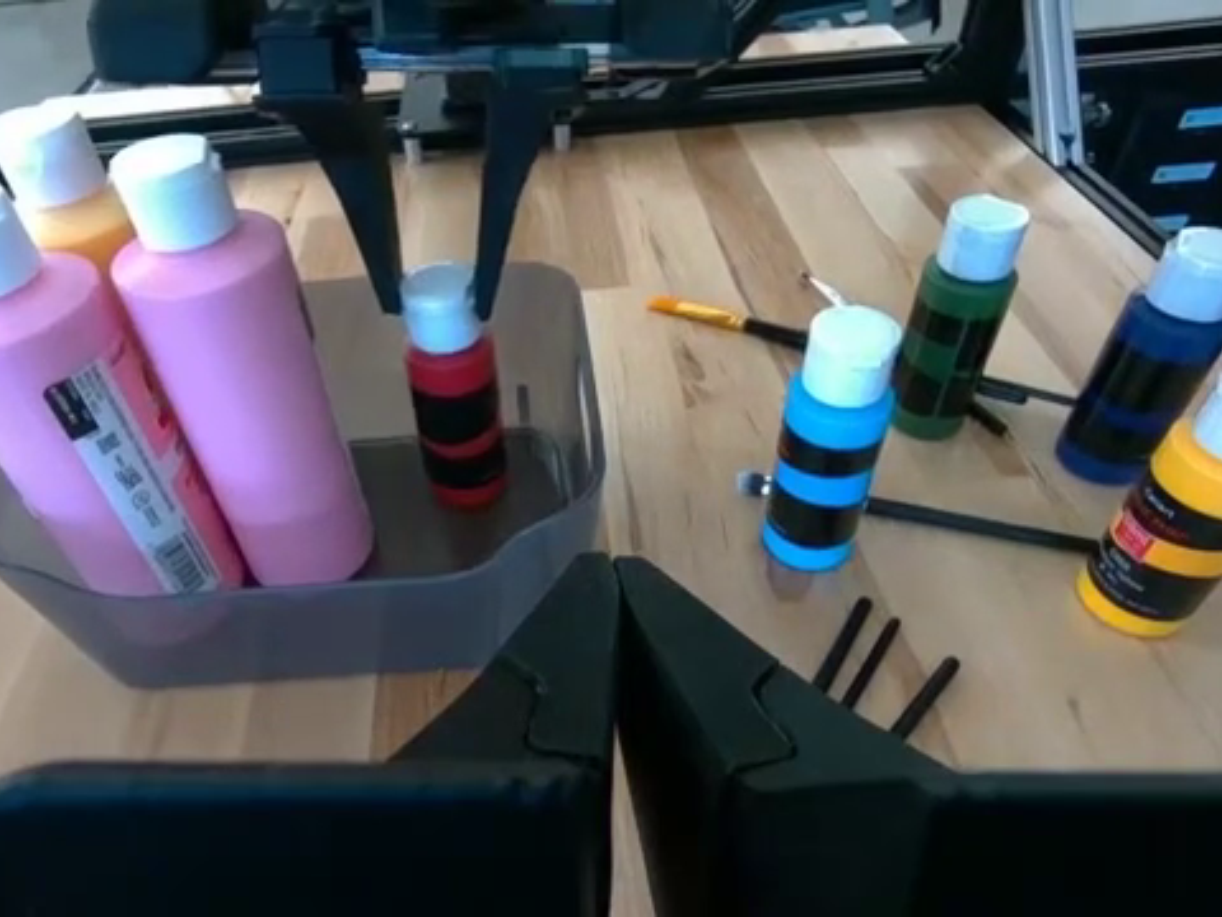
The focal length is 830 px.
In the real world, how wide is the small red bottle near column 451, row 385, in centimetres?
3.1cm
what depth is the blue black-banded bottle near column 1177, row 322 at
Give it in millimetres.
279mm
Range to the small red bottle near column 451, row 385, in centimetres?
29.4cm
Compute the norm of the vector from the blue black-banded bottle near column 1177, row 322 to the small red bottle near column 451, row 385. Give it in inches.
9.9in
